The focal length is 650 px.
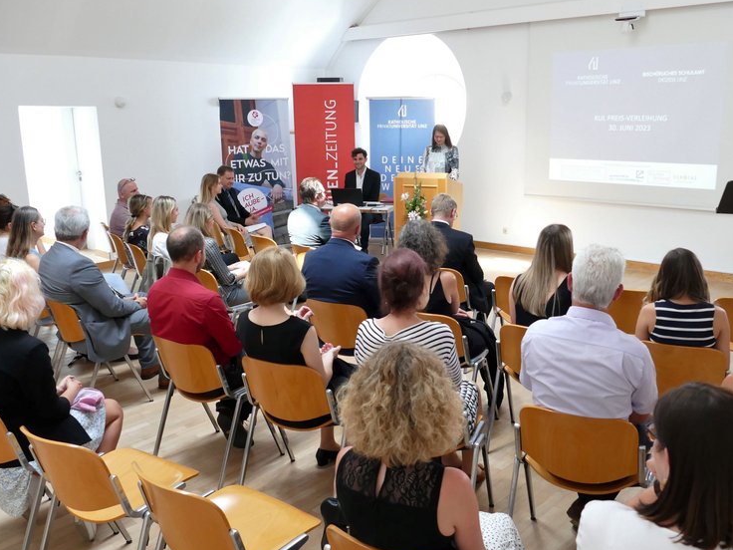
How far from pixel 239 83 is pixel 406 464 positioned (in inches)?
371

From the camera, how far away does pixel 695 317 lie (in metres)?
3.09

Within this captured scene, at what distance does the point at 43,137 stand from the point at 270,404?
28.1 ft

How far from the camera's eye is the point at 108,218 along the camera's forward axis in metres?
9.30

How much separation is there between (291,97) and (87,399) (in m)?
8.68

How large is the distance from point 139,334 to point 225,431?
122cm

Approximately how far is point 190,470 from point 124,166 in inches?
286

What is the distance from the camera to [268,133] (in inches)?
390

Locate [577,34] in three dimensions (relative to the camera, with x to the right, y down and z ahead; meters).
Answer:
(2.76, -3.15, 8.32)

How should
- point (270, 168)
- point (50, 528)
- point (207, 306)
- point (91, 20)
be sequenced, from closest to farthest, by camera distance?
point (50, 528) < point (207, 306) < point (91, 20) < point (270, 168)

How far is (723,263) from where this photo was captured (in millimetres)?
7644

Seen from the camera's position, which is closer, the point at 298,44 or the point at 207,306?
the point at 207,306

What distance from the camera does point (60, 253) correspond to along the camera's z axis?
176 inches

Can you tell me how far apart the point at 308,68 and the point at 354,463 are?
33.6 feet

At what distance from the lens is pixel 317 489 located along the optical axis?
3479 mm

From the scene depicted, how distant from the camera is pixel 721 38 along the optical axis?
7201mm

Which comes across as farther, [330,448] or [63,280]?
[63,280]

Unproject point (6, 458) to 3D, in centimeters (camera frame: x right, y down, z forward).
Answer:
(-149, 76, 278)

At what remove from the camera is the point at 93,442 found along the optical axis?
3113mm

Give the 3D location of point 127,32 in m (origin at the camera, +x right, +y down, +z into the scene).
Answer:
(-3.03, -3.09, 8.42)

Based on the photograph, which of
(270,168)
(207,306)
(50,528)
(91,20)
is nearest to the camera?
(50,528)

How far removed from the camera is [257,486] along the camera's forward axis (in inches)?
139

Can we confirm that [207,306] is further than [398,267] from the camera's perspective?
Yes
